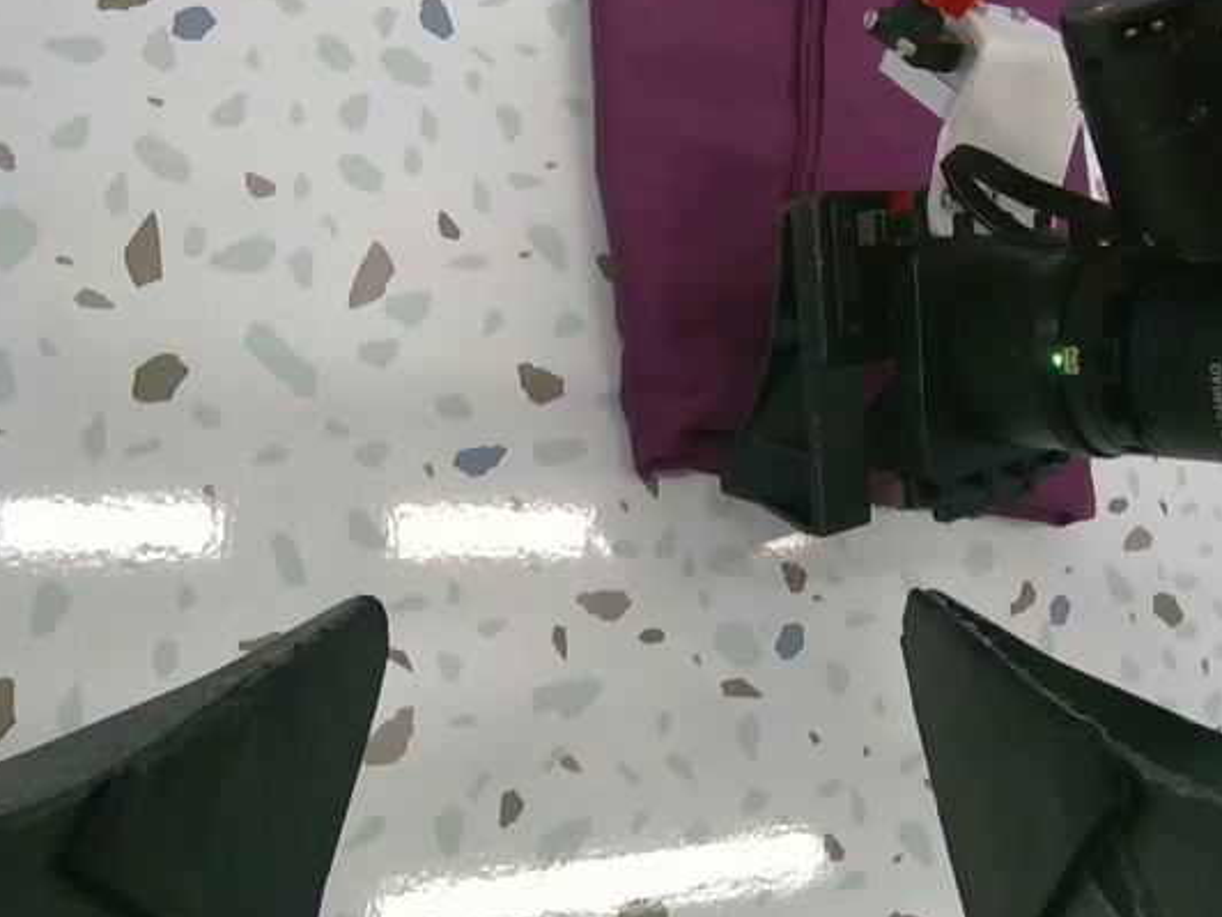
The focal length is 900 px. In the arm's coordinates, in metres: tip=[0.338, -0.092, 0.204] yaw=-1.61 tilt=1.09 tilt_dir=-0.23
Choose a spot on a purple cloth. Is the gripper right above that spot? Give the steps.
Purple cloth: at (743, 97)
Going straight down, the gripper lands at: (477, 630)
Error right in the picture: about 0.092 m
Error up in the picture: about 0.221 m
Picture right, in the arm's axes = (cos(yaw), sin(yaw)) = (cos(-1.61), sin(-1.61)) = (-0.039, -0.999)
Picture up, in the arm's axes = (-sin(yaw), cos(yaw)) = (0.999, -0.039)
Move = error right * picture right + error up * picture up = 0.092 * (-0.039, -0.999) + 0.221 * (0.999, -0.039) = (0.217, -0.101) m
Target = tip + move = (0.338, -0.092) + (0.217, -0.101) = (0.555, -0.193) m
Distance to move = sqrt(0.217^2 + (-0.101)^2) = 0.239 m
Lined up (within 0.02 m)? 0.239 >= 0.02, so no
